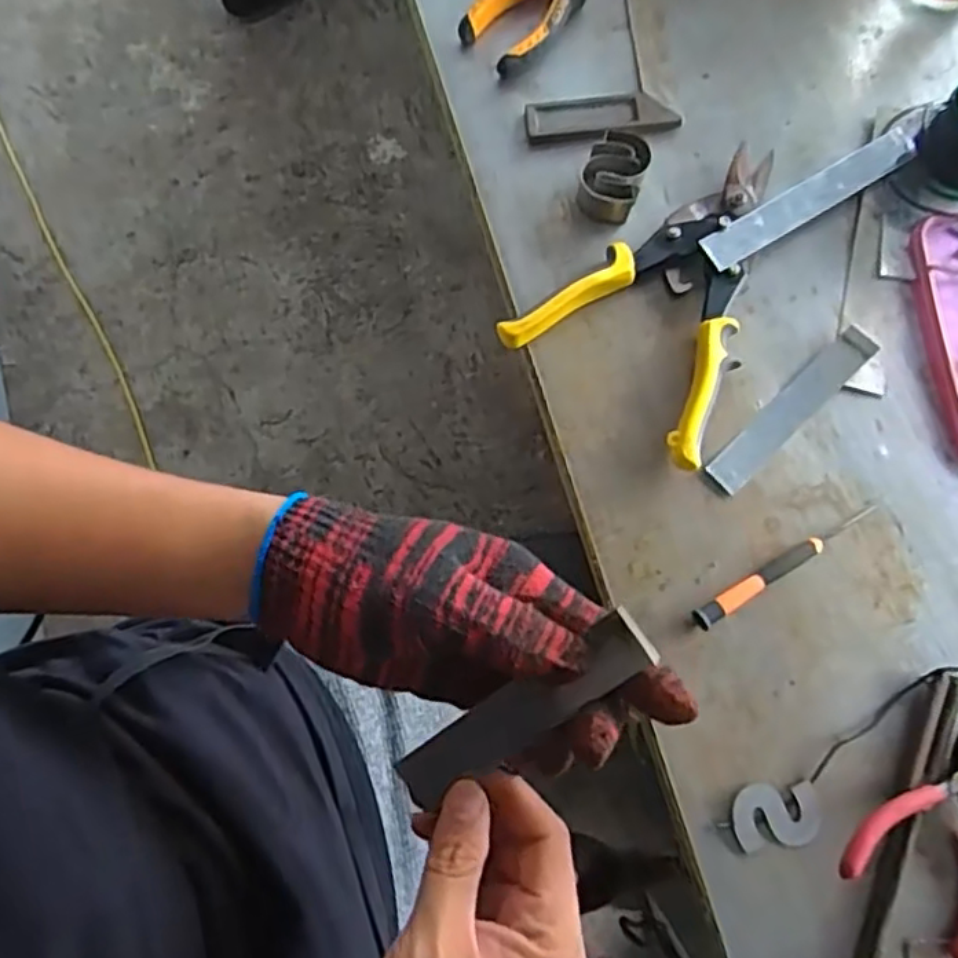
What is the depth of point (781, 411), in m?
0.53
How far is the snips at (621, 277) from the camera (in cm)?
54.6
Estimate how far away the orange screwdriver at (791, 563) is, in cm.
51.5
